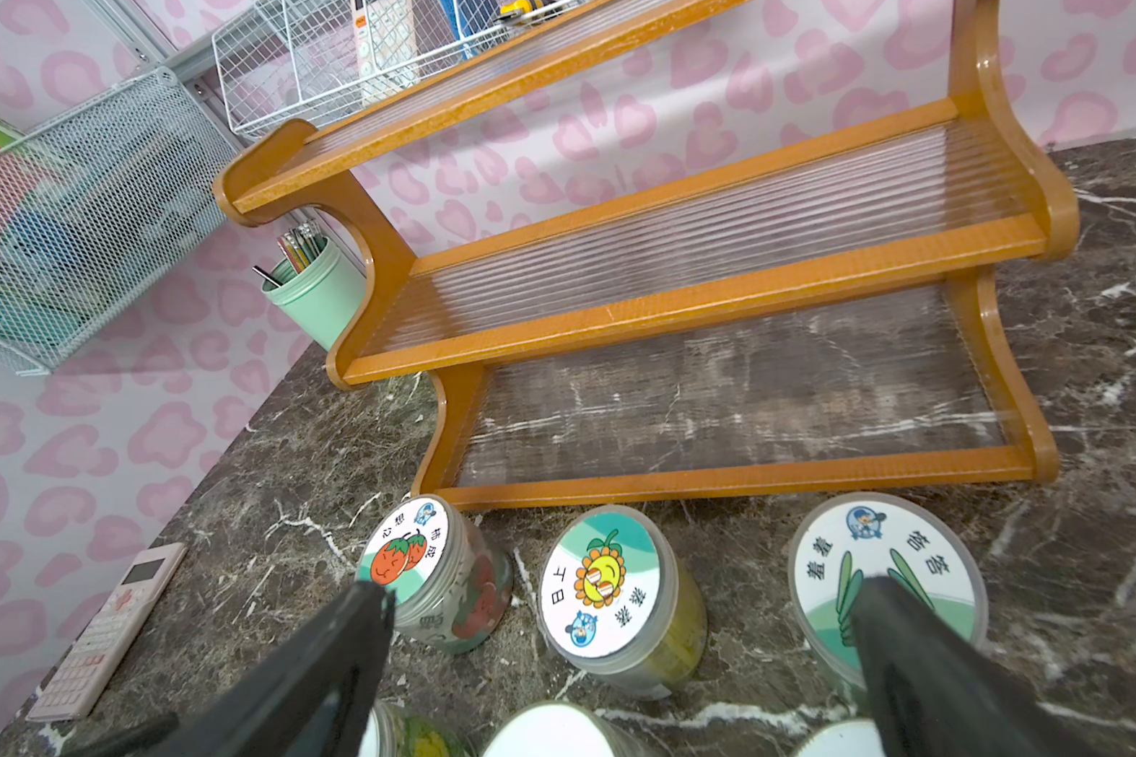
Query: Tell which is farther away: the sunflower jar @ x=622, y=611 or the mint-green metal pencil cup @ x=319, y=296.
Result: mint-green metal pencil cup
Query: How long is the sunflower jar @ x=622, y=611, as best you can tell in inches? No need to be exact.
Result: 4
